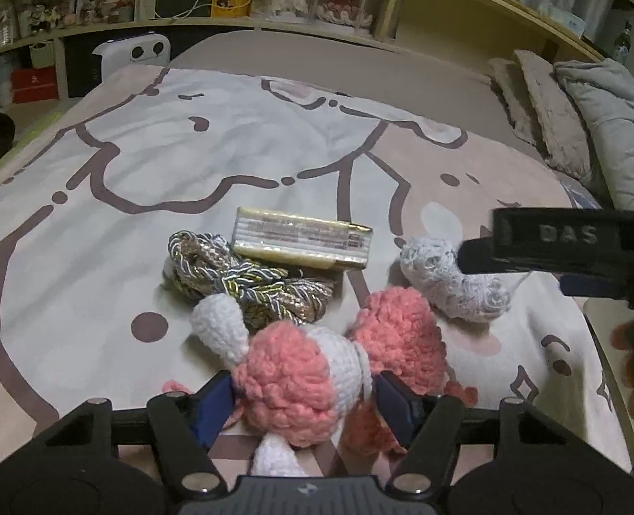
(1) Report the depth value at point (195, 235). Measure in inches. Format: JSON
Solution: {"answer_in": 7.2}
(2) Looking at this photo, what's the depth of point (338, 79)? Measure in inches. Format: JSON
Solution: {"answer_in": 23.2}
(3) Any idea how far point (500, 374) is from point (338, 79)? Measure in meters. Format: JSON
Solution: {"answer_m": 0.559}
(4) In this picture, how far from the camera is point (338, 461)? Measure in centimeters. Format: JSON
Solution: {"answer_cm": 14.4}
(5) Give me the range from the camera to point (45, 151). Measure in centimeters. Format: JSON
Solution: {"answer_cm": 26.4}
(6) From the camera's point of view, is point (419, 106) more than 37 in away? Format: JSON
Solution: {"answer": false}
